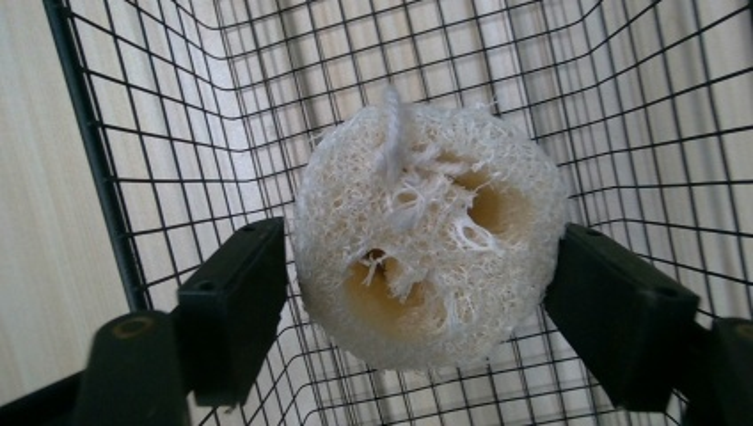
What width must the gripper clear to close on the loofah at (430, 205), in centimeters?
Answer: About 5.1 cm.
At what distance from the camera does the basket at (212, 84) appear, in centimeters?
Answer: About 16.3 cm.
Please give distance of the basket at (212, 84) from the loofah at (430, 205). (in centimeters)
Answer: About 13.4 cm.
